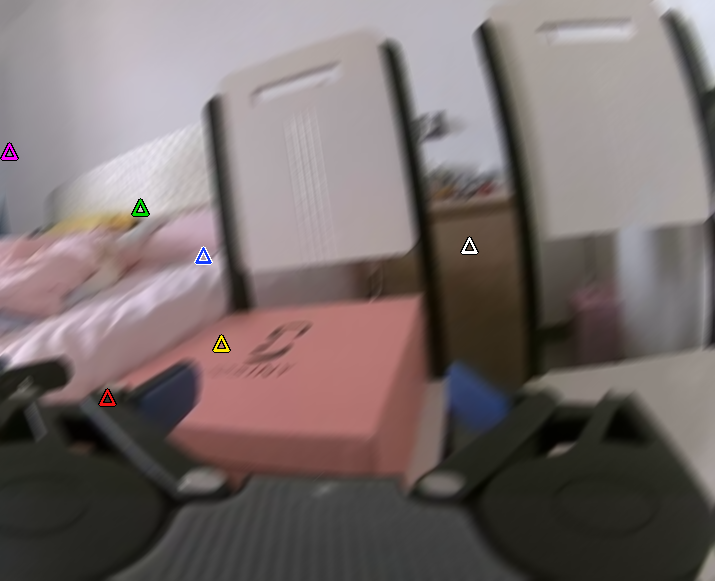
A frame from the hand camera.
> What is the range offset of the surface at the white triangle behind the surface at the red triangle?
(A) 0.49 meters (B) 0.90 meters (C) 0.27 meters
B
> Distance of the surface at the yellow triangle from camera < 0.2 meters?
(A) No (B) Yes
A
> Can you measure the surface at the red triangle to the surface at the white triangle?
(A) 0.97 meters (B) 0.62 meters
A
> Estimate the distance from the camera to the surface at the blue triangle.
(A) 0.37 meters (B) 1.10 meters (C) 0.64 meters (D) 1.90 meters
B
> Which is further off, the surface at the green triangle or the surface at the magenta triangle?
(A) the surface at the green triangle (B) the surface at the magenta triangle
B
